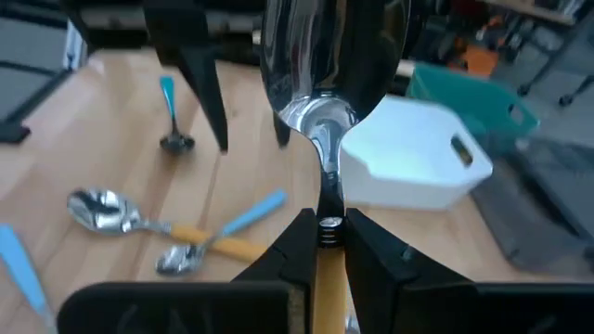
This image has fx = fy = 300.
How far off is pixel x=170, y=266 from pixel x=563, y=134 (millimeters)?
3324 mm.

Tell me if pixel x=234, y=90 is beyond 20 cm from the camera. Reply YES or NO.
YES.

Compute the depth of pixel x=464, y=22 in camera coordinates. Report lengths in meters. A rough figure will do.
2.87 m.

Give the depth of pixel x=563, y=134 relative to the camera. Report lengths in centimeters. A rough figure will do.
255 cm.

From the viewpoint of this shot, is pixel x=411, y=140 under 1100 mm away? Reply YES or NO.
YES.

